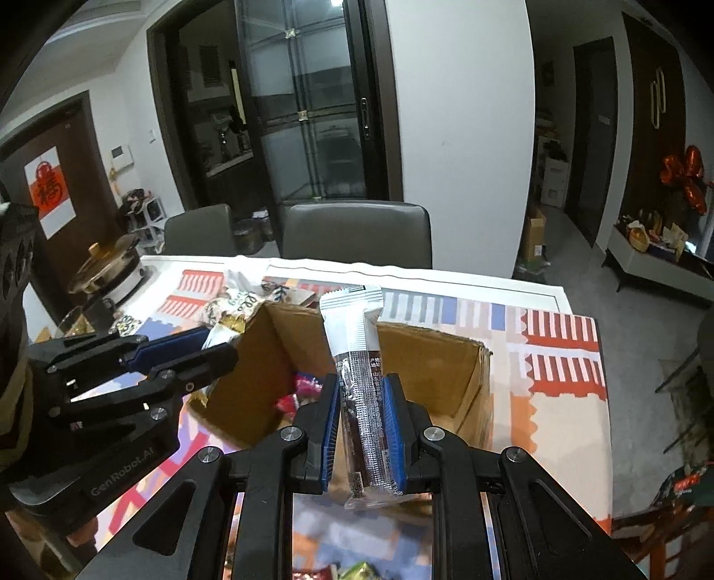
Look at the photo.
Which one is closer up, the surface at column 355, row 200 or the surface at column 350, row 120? The surface at column 355, row 200
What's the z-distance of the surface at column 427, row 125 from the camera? 958 millimetres
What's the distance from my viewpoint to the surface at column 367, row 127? 1110 millimetres
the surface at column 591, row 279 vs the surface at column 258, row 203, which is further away The surface at column 258, row 203
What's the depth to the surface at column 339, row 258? 651 millimetres
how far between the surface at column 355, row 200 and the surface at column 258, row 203 2167 millimetres
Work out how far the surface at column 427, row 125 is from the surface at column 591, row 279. 1699 millimetres
